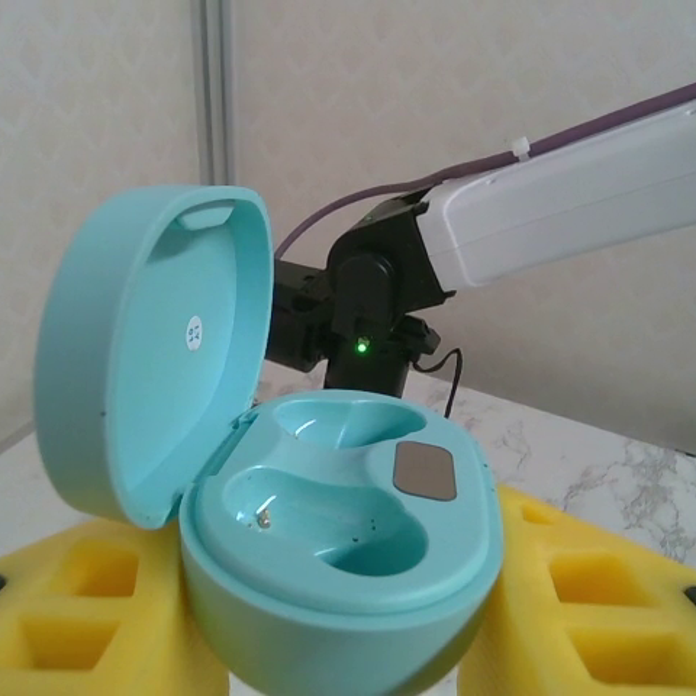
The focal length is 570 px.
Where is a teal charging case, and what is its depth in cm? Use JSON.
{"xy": [335, 514], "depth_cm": 7.5}
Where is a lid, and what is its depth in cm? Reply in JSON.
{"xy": [155, 322], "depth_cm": 7.7}
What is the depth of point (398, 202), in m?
0.334
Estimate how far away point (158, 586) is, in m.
0.063
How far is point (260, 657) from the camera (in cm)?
6.1
